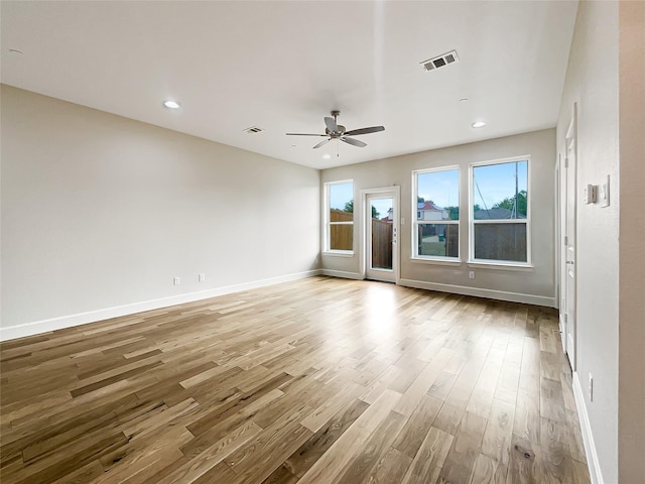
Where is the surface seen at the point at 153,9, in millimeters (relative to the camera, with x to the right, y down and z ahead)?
(-1269, -1746, 2053)

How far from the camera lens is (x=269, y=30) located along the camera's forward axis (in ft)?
7.38

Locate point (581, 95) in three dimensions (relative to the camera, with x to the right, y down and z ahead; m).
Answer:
(1.80, -1.02, 1.90)

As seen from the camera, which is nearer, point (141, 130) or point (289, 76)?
point (289, 76)

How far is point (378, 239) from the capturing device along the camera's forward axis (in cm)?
670

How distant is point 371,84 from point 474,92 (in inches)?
49.1

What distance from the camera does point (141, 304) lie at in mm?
4164

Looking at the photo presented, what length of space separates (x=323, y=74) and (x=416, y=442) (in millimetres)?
3244

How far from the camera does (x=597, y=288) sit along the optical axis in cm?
140

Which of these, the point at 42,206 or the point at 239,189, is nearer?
the point at 42,206

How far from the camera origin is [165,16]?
2117 millimetres

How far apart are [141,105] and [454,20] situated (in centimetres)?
371

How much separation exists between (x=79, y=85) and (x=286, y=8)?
8.86ft

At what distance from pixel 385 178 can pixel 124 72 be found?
491 cm

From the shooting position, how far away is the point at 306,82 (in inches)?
119

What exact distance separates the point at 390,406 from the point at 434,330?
169cm

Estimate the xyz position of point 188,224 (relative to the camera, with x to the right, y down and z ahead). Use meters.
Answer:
(-2.31, -0.31, 4.73)

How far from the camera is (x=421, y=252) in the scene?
5.85 metres

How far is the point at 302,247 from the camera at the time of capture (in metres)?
7.00

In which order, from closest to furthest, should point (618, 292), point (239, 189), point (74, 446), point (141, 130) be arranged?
1. point (618, 292)
2. point (74, 446)
3. point (141, 130)
4. point (239, 189)

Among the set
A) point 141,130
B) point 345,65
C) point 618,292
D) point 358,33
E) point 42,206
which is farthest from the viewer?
point 141,130

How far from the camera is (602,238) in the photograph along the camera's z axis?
50.5 inches
